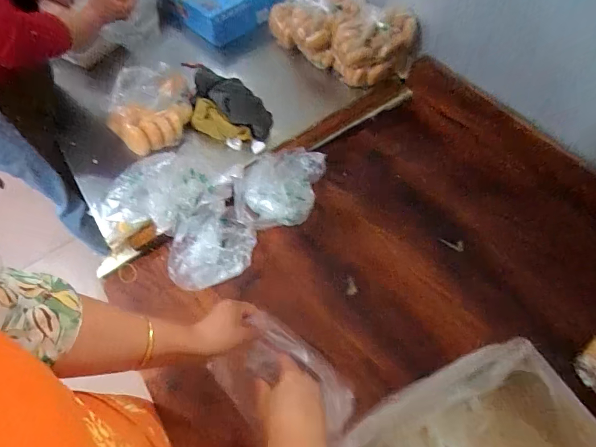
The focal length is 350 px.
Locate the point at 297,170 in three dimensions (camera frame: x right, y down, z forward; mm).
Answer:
(-2, -116, 762)

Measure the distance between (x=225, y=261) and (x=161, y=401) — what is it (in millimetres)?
263

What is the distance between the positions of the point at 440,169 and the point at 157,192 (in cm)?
60.0

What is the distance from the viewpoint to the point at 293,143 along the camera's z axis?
798 mm

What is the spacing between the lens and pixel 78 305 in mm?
358

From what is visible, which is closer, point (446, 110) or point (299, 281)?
point (299, 281)

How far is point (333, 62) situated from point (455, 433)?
778 mm

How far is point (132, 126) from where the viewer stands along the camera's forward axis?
0.76m

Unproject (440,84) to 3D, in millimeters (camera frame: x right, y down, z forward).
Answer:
(327, -319, 807)

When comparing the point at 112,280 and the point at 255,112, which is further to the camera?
the point at 255,112

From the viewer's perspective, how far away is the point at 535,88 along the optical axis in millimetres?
956

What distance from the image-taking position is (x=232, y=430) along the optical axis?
608 millimetres

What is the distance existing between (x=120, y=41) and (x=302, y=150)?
0.66 metres

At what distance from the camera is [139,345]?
15.98 inches

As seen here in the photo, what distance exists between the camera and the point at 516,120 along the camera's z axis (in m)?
0.72

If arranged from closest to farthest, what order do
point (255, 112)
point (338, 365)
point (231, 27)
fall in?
1. point (338, 365)
2. point (255, 112)
3. point (231, 27)

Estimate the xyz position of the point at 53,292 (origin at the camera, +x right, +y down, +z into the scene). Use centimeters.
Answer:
(-24.8, 7.0, 35.2)

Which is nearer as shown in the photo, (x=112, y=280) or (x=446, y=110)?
(x=112, y=280)

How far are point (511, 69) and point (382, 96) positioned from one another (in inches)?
15.86

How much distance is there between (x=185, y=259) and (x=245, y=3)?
68.9 cm

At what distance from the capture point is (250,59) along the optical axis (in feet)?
3.39

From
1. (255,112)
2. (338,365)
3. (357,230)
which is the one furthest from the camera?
(255,112)

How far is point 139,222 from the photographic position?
2.329ft
